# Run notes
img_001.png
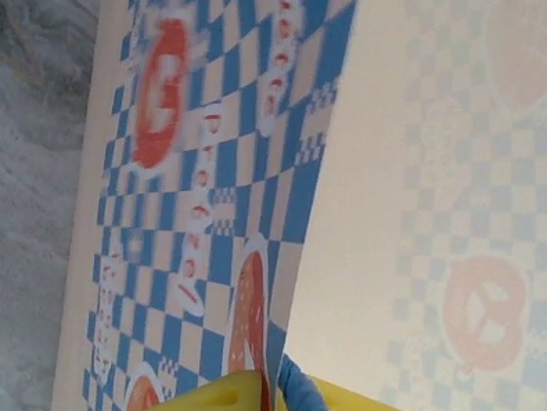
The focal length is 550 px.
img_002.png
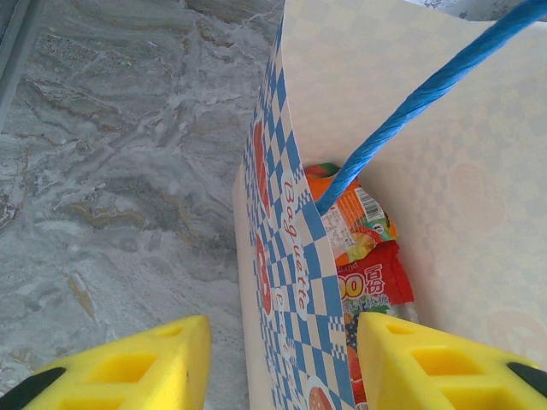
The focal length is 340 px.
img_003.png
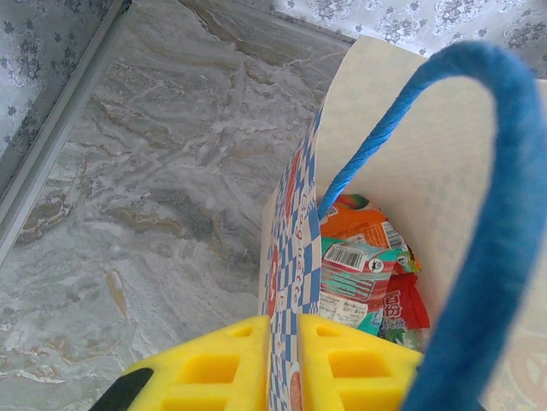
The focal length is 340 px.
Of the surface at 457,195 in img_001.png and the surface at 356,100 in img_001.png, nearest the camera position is the surface at 457,195 in img_001.png.
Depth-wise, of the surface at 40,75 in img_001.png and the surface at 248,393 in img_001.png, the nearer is the surface at 248,393 in img_001.png.
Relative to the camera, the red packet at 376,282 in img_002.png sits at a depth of 314 mm.
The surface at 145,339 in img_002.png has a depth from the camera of 75 mm.
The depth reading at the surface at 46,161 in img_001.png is 312 mm.
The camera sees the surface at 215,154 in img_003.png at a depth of 428 mm.
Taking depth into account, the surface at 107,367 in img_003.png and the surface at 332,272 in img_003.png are 240 mm apart.
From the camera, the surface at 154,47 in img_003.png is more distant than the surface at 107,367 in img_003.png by 135 mm.
